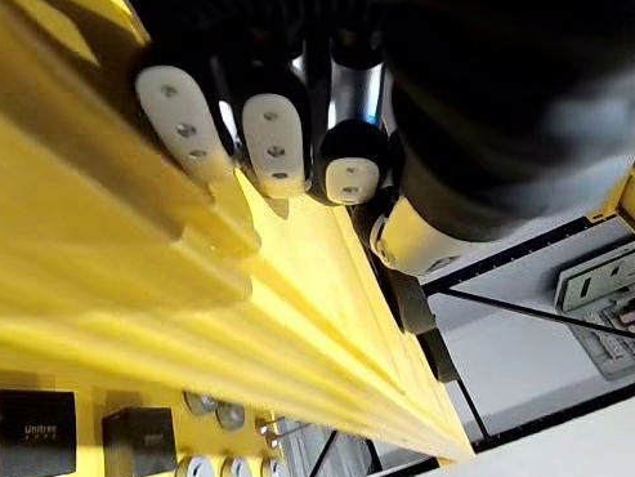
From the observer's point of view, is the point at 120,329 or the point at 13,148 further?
the point at 120,329

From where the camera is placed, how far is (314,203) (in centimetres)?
23.7

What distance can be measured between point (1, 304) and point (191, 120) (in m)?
0.07

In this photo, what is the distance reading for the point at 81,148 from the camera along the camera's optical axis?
8.5 cm

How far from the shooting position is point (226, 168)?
0.329 feet

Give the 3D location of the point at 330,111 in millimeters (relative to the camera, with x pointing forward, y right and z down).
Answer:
(90, 3, -29)

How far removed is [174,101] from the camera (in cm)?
8.1

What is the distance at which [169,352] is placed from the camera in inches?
4.86

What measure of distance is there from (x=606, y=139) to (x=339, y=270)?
0.20 meters

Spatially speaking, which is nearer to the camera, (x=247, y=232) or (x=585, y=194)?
(x=585, y=194)

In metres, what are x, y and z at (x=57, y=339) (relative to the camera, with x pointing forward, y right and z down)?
(0.108, -0.070, 0.027)

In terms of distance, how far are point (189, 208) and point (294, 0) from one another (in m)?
0.06

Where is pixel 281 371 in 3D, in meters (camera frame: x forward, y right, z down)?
(0.149, -0.013, 0.051)

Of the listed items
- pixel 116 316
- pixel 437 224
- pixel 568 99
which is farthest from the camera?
pixel 116 316

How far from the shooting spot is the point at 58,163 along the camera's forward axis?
8.1 cm

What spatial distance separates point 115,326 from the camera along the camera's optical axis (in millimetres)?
110

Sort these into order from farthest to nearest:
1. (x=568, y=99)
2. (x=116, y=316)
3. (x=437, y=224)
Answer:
(x=116, y=316)
(x=437, y=224)
(x=568, y=99)

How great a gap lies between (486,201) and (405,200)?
0.065ft

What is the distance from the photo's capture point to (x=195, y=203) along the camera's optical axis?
0.342 feet

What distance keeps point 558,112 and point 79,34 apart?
105 mm

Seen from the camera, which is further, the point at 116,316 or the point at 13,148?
the point at 116,316

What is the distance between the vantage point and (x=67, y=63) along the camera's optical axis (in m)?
0.09

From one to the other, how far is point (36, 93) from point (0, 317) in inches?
2.19
